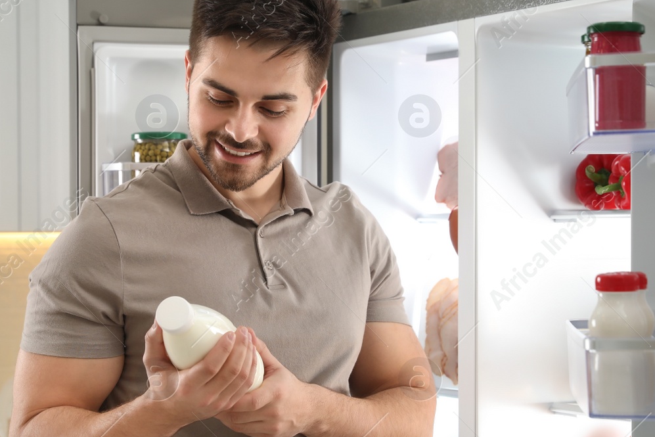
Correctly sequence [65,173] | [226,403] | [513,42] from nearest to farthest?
1. [226,403]
2. [513,42]
3. [65,173]

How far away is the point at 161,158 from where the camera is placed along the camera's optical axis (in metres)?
1.58

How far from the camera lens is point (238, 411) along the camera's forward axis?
0.92 metres

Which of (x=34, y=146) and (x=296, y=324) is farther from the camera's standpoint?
(x=34, y=146)

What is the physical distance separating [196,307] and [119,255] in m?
0.15

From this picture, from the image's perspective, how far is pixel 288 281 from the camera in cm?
107

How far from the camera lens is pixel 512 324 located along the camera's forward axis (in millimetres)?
1532

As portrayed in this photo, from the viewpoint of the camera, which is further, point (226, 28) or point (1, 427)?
point (1, 427)

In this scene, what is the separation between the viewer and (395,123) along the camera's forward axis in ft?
5.87

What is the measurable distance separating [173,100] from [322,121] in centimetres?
27

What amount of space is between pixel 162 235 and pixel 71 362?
0.55ft

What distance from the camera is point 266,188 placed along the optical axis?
1.15 metres

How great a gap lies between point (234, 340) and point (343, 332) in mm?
256

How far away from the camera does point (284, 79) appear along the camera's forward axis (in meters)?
1.06

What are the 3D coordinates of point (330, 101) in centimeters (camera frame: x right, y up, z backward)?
(1, 21, -173)

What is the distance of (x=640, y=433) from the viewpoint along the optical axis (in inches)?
44.2

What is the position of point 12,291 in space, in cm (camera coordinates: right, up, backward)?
(-91, -21, -271)

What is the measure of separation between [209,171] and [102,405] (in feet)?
0.95

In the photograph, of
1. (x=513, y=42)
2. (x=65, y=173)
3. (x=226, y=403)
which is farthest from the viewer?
(x=65, y=173)

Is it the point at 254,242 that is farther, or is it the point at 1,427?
the point at 1,427

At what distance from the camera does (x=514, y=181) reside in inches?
60.7

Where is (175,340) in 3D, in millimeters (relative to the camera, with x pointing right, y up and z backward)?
(-139, -112, -861)

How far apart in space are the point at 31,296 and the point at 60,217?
1.45 meters
